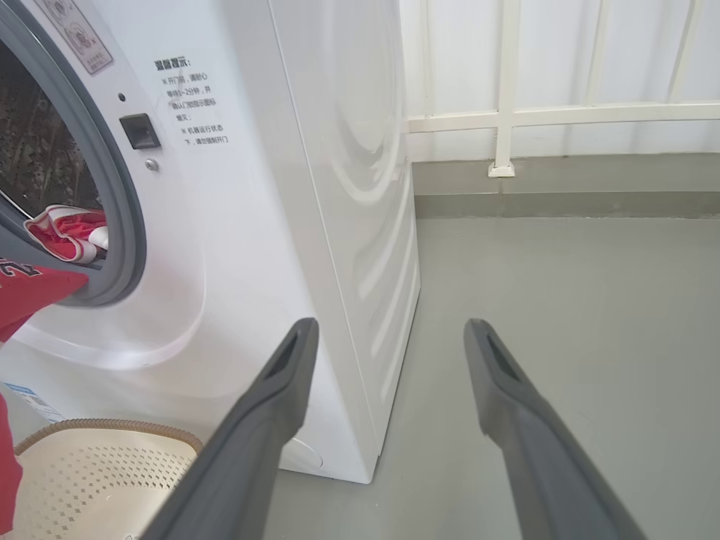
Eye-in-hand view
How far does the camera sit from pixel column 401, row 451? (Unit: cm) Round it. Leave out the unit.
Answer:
49
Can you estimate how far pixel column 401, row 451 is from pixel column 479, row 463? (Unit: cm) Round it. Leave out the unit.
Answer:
10
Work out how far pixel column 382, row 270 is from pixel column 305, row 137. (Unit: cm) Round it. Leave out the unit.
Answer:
23
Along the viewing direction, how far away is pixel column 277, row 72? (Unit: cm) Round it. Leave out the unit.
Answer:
22
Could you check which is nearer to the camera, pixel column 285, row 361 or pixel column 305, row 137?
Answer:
pixel column 285, row 361
